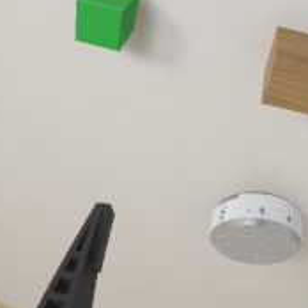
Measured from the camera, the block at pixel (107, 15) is 19.4 cm away.
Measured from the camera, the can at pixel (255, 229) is 30.0 cm away.
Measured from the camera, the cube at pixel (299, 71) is 18.0 cm away.
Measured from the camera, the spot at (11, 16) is 24.7 cm away.
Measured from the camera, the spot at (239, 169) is 30.1 cm away.
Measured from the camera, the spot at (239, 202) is 31.2 cm away.
